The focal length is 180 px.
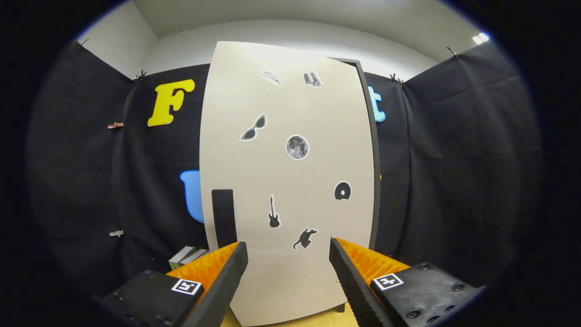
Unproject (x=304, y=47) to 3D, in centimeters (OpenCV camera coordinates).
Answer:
(9.8, -89.7, 96.2)

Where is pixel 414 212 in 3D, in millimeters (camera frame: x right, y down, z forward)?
(799, 354, 902)

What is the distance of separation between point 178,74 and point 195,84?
0.177 meters

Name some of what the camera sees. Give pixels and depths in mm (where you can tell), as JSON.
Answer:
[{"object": "tall pale cabinet", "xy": [287, 182]}, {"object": "small greenish-white box", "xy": [181, 256], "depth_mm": 451}, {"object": "black handle", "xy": [224, 218]}]

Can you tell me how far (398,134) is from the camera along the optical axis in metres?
0.974

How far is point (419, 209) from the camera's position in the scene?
87.7cm

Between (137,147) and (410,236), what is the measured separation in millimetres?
1737

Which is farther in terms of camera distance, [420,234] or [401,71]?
[401,71]

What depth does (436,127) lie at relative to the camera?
0.771m

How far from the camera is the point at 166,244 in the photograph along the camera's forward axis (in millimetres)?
681

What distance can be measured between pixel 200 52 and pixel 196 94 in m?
0.434

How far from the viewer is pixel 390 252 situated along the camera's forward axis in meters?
0.942

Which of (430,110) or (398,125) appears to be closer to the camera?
(430,110)

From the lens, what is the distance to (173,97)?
0.735 meters

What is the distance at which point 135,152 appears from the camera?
0.670 metres

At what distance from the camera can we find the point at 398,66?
40.85 inches

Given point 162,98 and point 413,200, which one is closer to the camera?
point 162,98

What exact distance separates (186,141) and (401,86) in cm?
141.5
